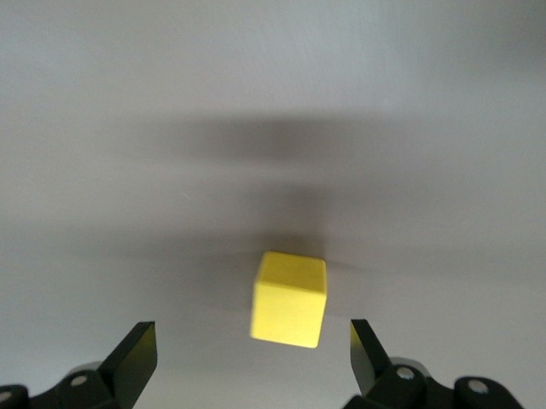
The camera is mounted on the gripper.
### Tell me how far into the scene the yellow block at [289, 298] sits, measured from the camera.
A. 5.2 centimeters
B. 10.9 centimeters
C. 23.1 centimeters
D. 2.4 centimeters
C

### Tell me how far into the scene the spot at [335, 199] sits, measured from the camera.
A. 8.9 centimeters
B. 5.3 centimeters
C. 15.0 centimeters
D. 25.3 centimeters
D

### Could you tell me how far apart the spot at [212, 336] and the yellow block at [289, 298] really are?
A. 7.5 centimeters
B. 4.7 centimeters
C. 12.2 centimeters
C

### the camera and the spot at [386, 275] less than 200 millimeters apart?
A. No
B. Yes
A

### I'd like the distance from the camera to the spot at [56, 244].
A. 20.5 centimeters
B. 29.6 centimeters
B

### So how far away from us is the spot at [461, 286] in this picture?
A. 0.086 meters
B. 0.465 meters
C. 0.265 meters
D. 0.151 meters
C

